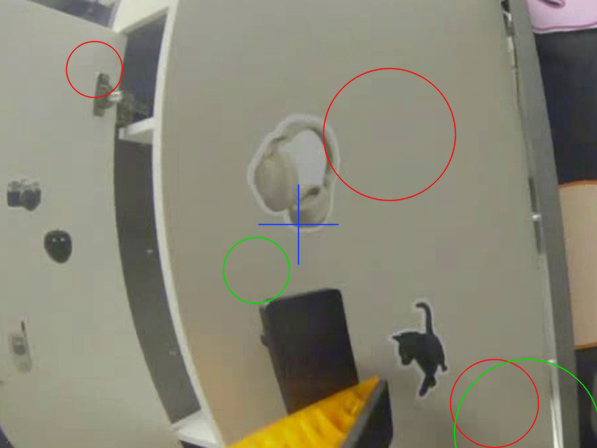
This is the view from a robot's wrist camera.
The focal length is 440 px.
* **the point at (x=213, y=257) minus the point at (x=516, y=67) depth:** -12.8 cm
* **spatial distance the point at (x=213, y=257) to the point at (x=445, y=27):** 21.1 cm
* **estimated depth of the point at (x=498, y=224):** 25.0 cm
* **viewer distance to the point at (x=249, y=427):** 14.2 cm
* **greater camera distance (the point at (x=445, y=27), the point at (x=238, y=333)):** The point at (x=445, y=27)
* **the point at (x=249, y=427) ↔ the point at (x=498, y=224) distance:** 20.3 cm
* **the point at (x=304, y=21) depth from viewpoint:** 17.3 cm
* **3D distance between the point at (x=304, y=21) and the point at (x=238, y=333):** 14.5 cm
